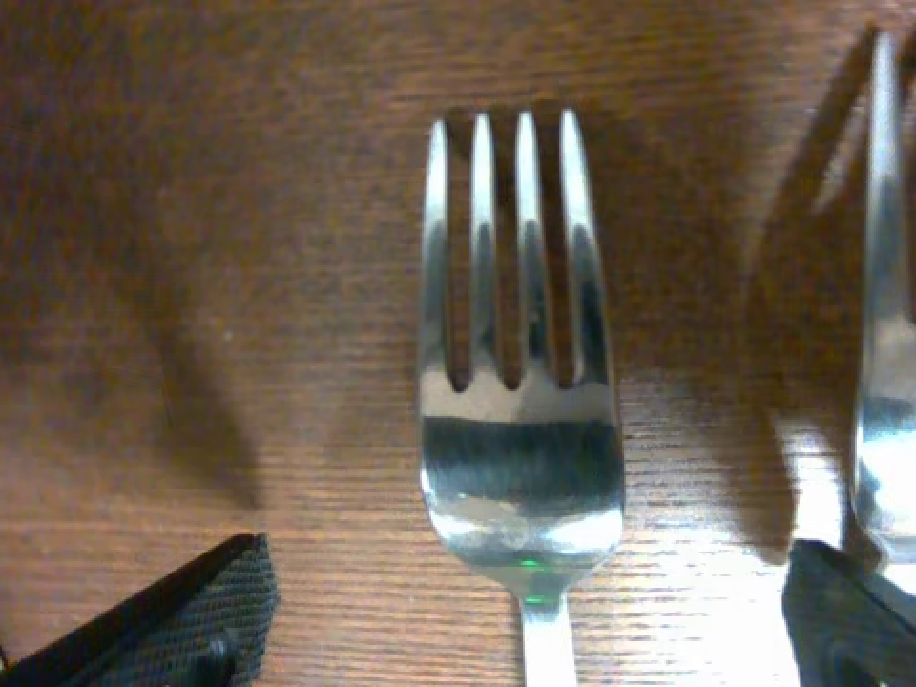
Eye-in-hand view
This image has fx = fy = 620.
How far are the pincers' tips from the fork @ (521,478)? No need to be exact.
The gap between the jaw tips and the fork @ (521,478) is about 2 centimetres.
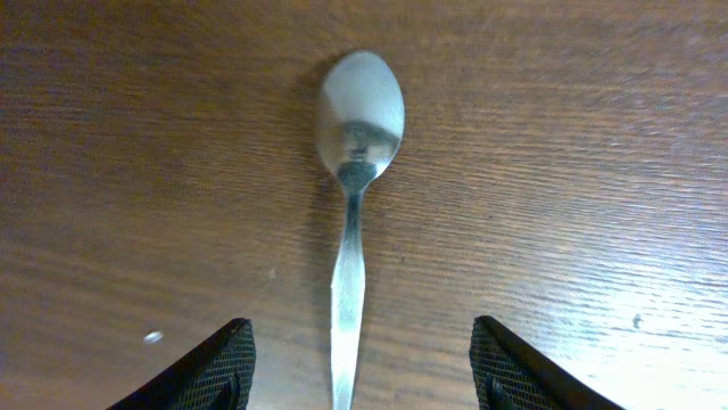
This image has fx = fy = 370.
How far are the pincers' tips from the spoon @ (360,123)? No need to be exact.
The gap between the jaw tips and the spoon @ (360,123) is about 6 centimetres.
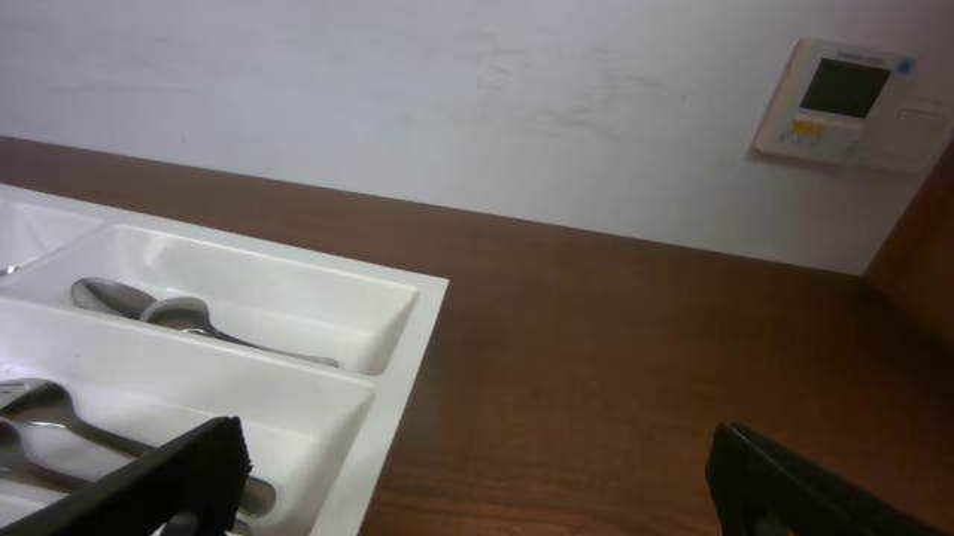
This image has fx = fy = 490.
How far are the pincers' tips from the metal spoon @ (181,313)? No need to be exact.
The gap between the jaw tips and the metal spoon @ (181,313) is about 32 centimetres.
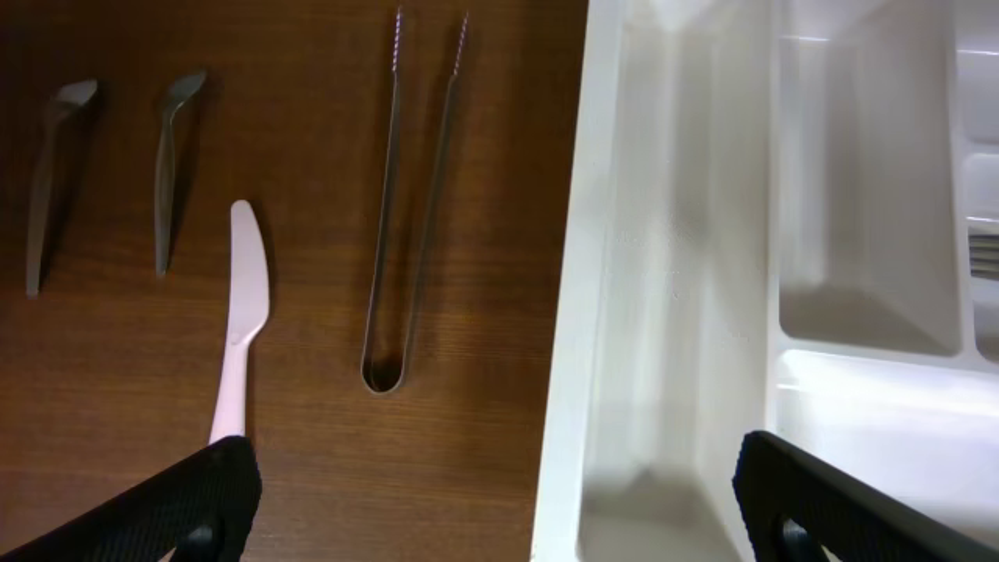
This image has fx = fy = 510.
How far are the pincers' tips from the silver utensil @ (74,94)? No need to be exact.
The gap between the jaw tips and the silver utensil @ (74,94) is about 36 centimetres.
